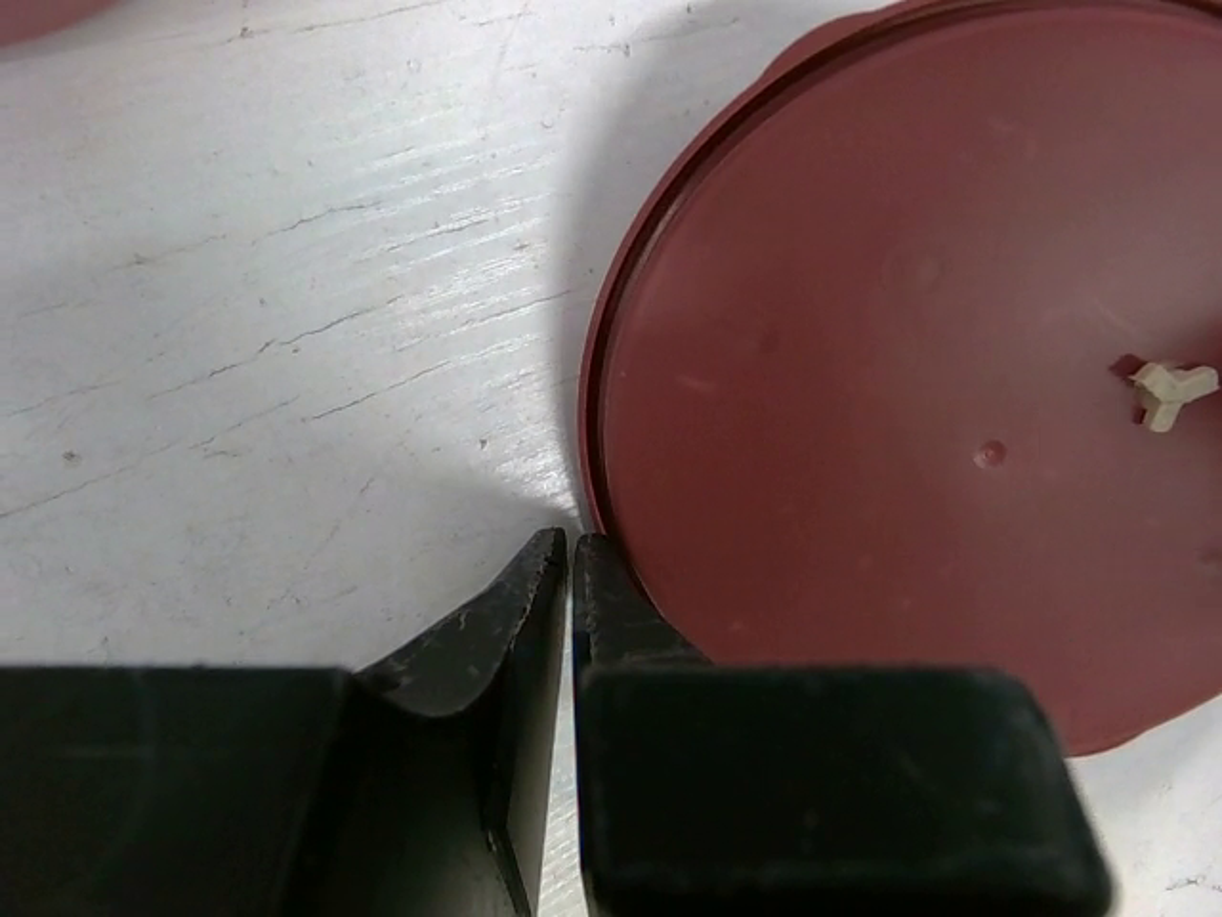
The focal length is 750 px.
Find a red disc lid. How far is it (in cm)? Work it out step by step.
Pixel: (867, 447)
Edge pixels: (585, 376), (1125, 376)
Apparent size = 1125 - 585 = 540 px
Actual size ~ 9.2 cm
Depth = focal length * actual size / apparent size = 750 * 9.2 / 540 = 12.8 cm
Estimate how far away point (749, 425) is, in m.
0.131
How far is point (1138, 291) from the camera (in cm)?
11.7
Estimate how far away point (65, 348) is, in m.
0.117
